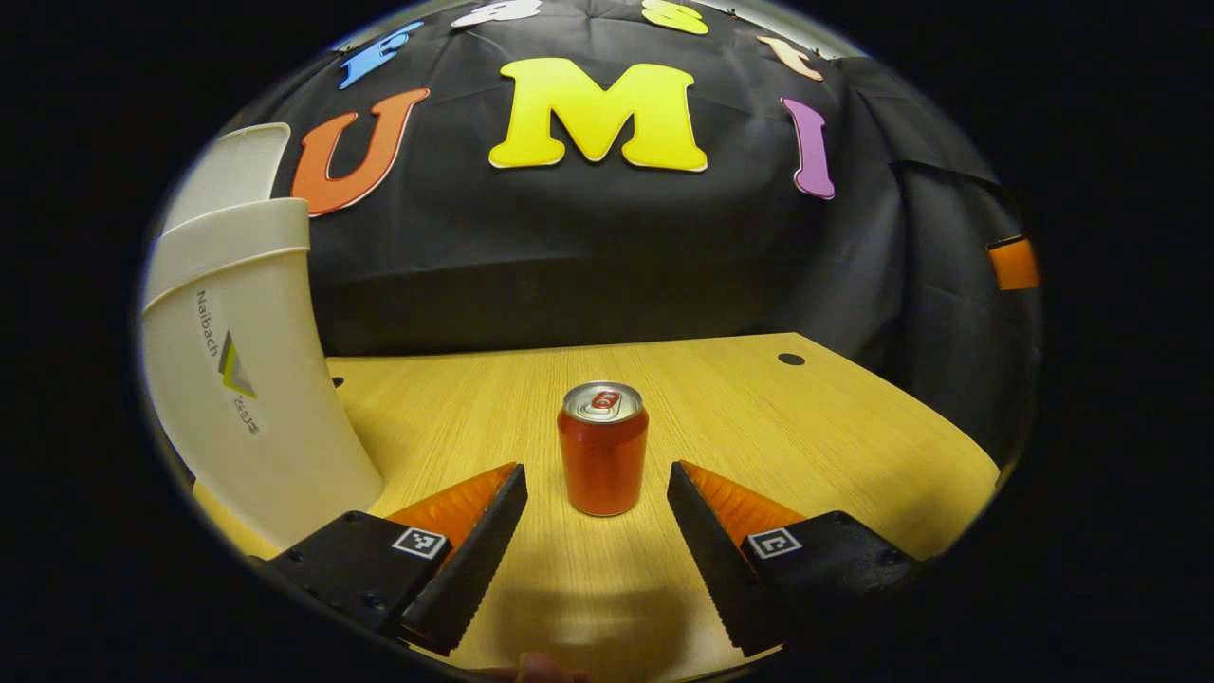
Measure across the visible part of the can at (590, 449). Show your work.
Real span ≈ 5.2 cm
Opposite edges: (561, 449), (645, 449)
Apparent span = 645 - 561 = 84 px
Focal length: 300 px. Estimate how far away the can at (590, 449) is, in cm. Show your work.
Distance = focal length * real span / apparent span = 300 * 5.2 / 84 = 18.6 cm
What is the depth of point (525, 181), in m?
0.37
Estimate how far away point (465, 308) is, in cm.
46.0
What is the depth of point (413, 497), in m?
0.20
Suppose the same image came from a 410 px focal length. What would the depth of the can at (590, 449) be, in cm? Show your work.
Distance = focal length * real span / apparent span = 410 * 5.2 / 84 = 25.4 cm
